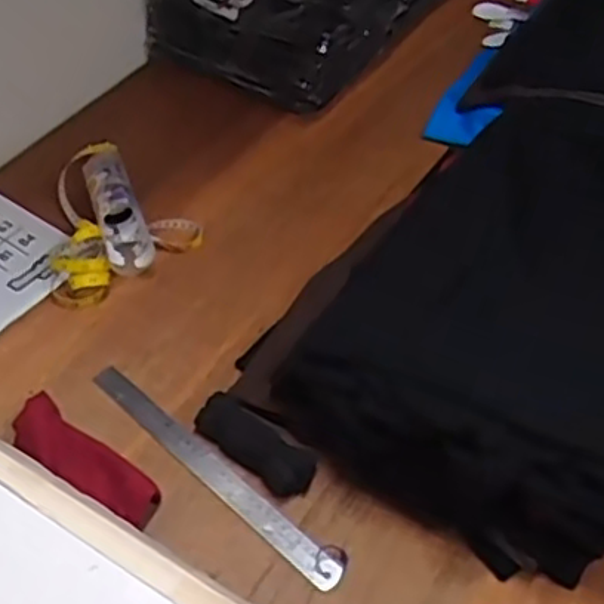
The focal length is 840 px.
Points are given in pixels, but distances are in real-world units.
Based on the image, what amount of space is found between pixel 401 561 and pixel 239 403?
0.718 ft

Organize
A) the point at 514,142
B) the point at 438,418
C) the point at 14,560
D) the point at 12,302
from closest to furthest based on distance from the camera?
the point at 14,560
the point at 438,418
the point at 12,302
the point at 514,142

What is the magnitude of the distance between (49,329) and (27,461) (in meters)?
0.313

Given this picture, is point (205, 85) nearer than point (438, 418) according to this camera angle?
No

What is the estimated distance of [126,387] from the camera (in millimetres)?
887

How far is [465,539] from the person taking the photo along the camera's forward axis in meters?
0.793

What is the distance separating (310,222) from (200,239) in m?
0.137

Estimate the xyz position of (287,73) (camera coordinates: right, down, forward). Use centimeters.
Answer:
(-2.0, -32.0, 117.0)

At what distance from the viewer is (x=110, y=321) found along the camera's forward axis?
935mm

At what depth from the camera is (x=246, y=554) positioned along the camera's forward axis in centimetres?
78.0

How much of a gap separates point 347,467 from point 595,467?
0.734 feet

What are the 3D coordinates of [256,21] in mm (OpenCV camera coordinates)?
(-62, -388, 1150)

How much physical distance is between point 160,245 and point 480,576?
0.516 meters

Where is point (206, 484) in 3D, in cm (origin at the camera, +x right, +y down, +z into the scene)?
(-9.2, 17.6, 81.5)

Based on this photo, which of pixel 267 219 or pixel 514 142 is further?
pixel 514 142

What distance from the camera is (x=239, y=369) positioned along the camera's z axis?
35.93 inches

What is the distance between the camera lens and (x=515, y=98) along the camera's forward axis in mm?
1141

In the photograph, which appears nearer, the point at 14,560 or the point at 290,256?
the point at 14,560

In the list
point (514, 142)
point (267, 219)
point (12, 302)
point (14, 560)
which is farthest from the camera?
point (514, 142)

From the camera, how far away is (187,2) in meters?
1.183

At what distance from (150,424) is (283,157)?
1.577ft

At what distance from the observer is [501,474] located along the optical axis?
0.729 metres

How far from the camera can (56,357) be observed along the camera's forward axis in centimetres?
90.1
